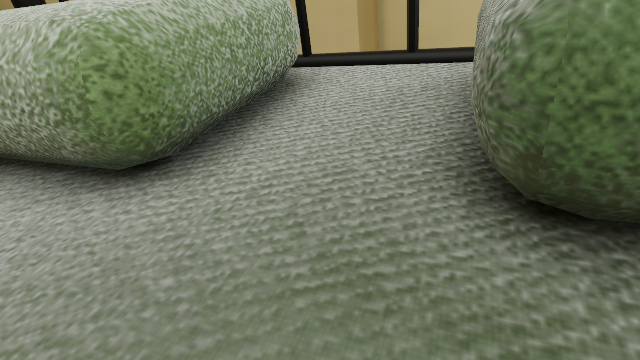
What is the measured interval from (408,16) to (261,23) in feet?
1.06

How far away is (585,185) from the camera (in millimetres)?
153

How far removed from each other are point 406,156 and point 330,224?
95 millimetres

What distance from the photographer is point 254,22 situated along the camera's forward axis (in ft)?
1.19

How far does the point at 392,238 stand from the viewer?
19.7 cm

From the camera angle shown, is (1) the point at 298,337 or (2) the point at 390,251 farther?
(2) the point at 390,251

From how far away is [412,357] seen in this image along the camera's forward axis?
13.8cm

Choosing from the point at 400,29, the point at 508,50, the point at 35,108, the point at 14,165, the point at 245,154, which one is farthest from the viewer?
the point at 400,29

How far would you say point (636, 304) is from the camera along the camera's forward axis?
146 mm

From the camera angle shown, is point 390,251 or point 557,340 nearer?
point 557,340

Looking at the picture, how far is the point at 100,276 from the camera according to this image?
199 mm

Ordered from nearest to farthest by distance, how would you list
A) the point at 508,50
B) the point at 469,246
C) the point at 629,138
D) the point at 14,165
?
the point at 629,138, the point at 508,50, the point at 469,246, the point at 14,165

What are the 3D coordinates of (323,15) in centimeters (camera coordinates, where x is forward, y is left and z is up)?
(124.3, -1.2, 56.1)

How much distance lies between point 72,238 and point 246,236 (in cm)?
11.8

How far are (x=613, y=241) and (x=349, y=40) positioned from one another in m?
1.19

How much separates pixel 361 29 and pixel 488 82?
1.19 m

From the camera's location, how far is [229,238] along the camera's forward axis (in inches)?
8.44

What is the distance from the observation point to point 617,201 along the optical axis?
0.490 feet

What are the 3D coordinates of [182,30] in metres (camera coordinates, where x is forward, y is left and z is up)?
(0.279, 0.105, 0.115)

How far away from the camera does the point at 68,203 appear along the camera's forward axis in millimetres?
275

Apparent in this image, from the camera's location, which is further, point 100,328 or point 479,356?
point 100,328

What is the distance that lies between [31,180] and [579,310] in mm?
400

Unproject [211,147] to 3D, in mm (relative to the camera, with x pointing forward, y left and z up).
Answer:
(334, 99, 30)
